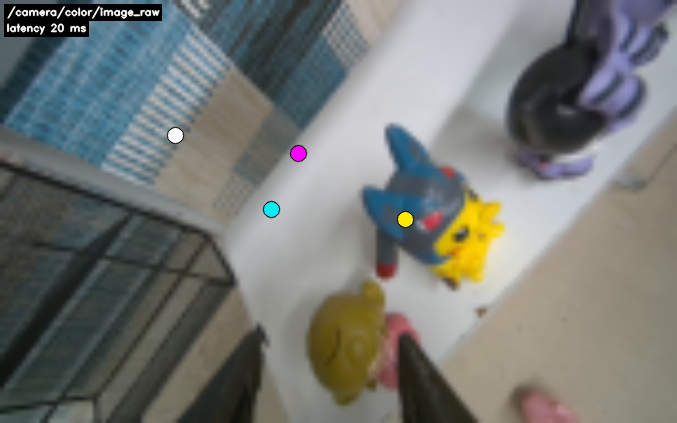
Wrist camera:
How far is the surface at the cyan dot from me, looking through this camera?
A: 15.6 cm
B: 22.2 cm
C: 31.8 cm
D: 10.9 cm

B

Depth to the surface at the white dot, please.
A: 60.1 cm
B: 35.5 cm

B

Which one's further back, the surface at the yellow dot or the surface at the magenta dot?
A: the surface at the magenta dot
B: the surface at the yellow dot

A

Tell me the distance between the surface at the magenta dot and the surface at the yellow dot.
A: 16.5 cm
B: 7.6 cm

A

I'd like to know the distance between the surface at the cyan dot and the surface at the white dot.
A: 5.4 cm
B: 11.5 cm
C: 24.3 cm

C

